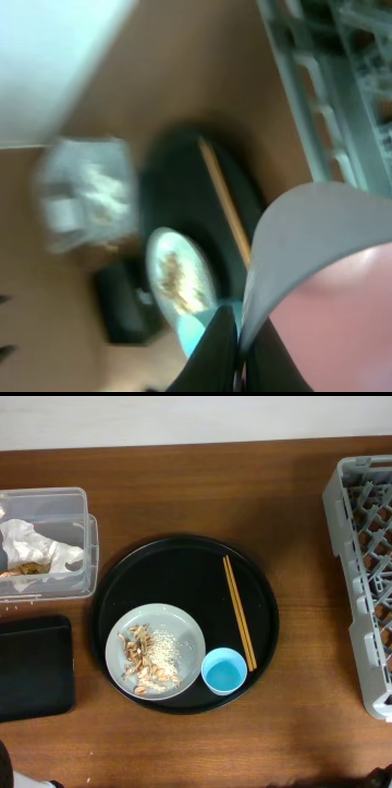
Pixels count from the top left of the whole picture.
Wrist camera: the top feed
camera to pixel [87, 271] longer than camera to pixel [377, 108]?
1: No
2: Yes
2
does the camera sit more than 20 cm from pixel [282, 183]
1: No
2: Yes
2
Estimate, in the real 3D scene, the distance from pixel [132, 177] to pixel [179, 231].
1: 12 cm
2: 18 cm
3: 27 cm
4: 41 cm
2
